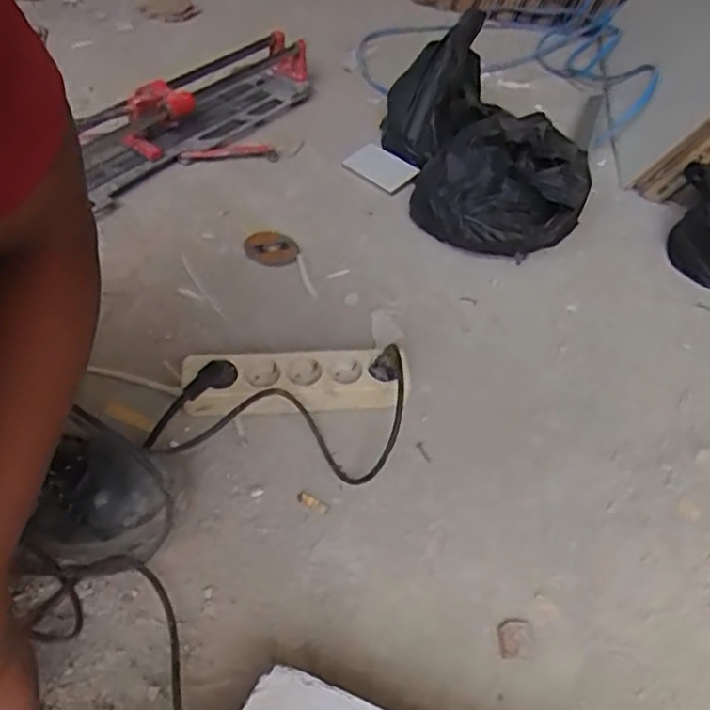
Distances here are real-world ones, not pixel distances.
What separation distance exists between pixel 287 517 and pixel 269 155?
0.658 m

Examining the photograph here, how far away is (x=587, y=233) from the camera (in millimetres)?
1049

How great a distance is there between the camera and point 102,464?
0.574 metres

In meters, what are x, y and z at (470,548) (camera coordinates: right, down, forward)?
(0.110, 0.185, 0.625)

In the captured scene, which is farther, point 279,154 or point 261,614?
point 279,154

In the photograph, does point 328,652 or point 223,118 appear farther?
point 223,118

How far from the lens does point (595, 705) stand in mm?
545

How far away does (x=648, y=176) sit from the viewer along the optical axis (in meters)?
1.040

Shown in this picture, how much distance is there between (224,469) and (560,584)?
0.344 metres

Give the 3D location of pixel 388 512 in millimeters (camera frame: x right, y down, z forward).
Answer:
(34, 157, 652)

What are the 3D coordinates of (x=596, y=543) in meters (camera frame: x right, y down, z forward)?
(0.237, 0.185, 0.645)

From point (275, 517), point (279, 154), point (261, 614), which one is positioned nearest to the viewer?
point (261, 614)

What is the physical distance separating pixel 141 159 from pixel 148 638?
76.3 centimetres

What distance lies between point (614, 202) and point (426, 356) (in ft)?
1.708

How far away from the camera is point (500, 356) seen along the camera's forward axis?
0.790 metres

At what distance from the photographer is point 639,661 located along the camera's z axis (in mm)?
572

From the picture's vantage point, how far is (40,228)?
0.342 metres

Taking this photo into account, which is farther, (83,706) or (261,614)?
(261,614)

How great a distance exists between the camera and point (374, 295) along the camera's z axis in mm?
875

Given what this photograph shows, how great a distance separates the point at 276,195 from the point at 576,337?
0.501m

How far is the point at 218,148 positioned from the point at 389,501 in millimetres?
677

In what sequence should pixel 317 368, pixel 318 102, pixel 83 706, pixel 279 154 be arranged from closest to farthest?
pixel 83 706
pixel 317 368
pixel 279 154
pixel 318 102

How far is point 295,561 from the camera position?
23.92 inches
